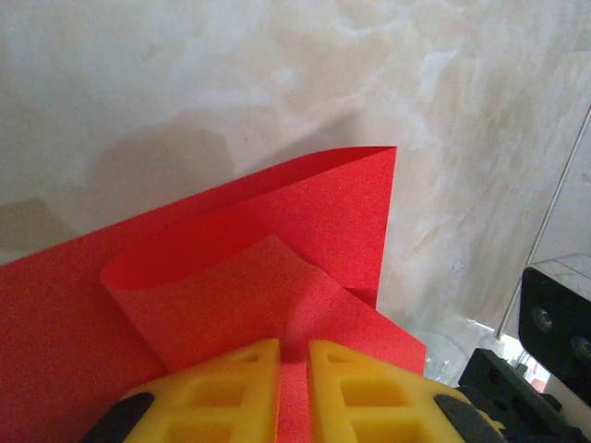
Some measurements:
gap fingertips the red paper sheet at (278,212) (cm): 4.1
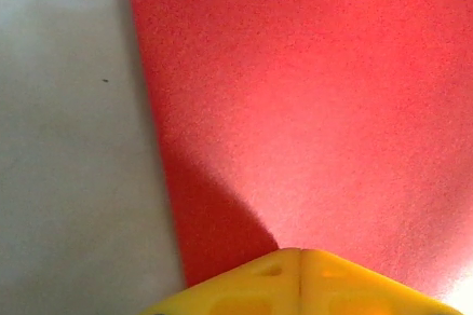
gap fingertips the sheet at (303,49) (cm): 4.9
